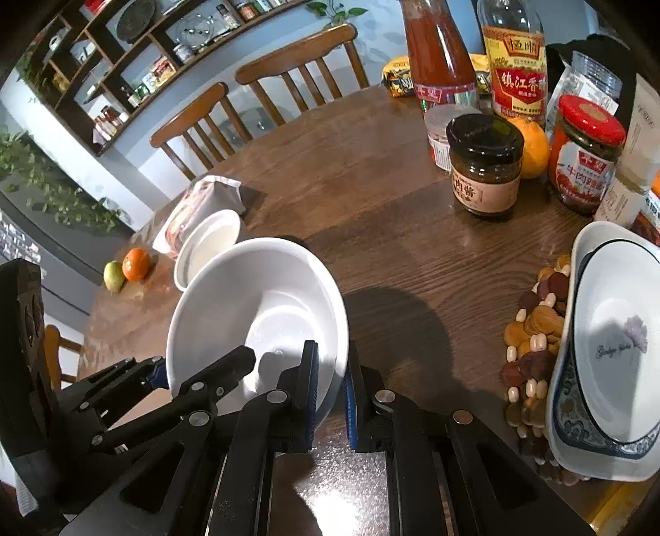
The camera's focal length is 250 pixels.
Need the camera-distance difference: the bowl located at 255,296 minus the beaded trivet located at 532,342.
~5.7 centimetres
depth of pixel 387,298
~18.5 centimetres
Need depth of pixel 474,348 from the camera.
~14.3 centimetres
If I'm looking through this camera, how far away is pixel 458,82?
~16.6 centimetres
Find the distance between pixel 518,282 and the camera.
~14.6 centimetres
If I'm looking through this camera, how far away is pixel 253,241?
~14.0 centimetres
which one closer to camera, pixel 522,184 or pixel 207,362?
pixel 207,362
